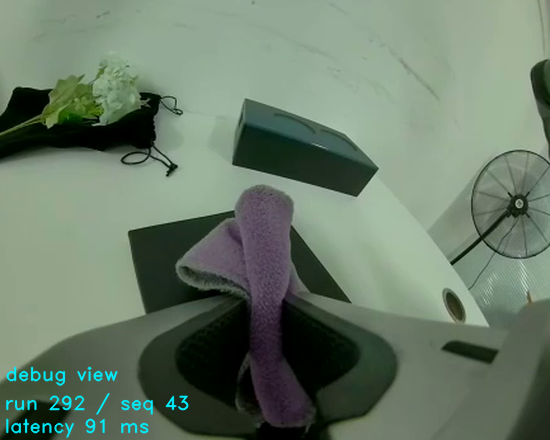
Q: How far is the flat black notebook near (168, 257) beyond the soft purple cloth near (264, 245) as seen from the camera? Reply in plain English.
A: Around 32 mm deeper.
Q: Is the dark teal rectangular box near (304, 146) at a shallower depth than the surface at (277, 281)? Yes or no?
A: no
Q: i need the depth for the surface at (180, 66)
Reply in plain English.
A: It's about 277 mm away.
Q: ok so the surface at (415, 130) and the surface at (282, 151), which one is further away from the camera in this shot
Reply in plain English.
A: The surface at (415, 130) is deeper.
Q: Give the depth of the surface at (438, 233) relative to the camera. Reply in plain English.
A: Looks like 1713 mm.
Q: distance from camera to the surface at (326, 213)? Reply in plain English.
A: The camera is 276 mm from the surface at (326, 213).
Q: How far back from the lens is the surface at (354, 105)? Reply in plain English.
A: Estimated at 457 mm.
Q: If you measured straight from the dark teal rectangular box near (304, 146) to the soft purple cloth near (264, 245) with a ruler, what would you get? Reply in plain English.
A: Somewhere around 208 mm.
